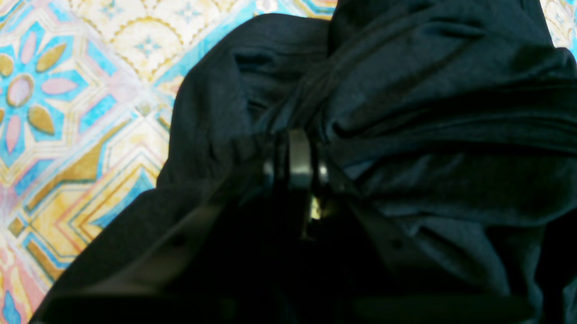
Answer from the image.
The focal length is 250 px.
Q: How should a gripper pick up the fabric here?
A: Pinch a raised fold gently and lift slowly, since the cloth is soft and could bunch up or slip.
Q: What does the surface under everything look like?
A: It has a colourful floral and geometric pattern in pale blue, yellow, orange and cream, a bit like decorative tiles.
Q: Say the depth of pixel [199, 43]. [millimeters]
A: 125 millimeters
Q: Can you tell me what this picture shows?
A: It shows a close-up of crumpled dark fabric lying on a colourful patterned surface, with a dark, blurry shape in front at the bottom.
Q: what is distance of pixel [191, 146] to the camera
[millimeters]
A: 108 millimeters
